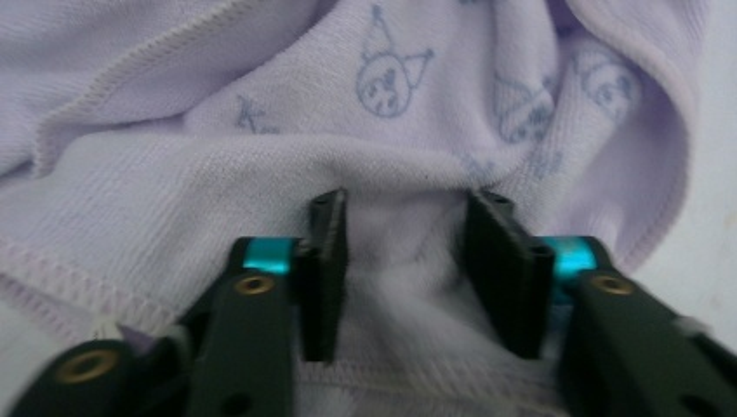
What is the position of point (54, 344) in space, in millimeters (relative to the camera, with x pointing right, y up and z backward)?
(-68, -30, -81)

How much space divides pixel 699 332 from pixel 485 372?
0.117 feet

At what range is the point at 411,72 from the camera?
0.335 feet

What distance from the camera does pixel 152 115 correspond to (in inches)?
3.91

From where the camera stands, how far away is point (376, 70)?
0.100 m

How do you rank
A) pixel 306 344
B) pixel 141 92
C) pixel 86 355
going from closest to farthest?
pixel 86 355 → pixel 306 344 → pixel 141 92

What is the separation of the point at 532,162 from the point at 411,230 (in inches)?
1.38

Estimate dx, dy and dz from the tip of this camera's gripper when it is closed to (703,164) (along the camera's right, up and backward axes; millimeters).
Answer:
(107, 22, -17)

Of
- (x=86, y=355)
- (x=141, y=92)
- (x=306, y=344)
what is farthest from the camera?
(x=141, y=92)

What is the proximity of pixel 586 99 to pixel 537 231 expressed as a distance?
3.7 centimetres

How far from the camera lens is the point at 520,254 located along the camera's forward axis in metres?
0.073

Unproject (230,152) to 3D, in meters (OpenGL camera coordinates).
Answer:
(-0.033, 0.013, -0.090)

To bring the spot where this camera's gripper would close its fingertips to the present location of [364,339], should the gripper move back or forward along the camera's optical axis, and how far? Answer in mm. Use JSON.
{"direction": "back", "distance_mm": 27}

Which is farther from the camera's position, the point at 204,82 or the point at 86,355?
the point at 204,82

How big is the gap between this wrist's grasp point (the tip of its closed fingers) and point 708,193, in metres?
0.106

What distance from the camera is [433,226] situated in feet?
0.325

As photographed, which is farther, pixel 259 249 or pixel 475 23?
pixel 475 23

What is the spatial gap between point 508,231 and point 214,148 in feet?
0.229

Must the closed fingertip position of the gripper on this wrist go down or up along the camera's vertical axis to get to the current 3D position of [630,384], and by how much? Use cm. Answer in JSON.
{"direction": "down", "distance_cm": 1.7}

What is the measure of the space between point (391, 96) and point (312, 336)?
0.208 ft

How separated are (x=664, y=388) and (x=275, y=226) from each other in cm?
7.9

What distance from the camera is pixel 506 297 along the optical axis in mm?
77

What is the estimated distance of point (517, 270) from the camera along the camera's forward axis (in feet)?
0.242

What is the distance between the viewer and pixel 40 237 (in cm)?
8.4

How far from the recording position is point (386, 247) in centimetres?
9.6

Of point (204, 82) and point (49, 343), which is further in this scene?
point (204, 82)

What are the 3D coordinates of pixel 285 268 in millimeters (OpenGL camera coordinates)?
(-16, -12, -75)
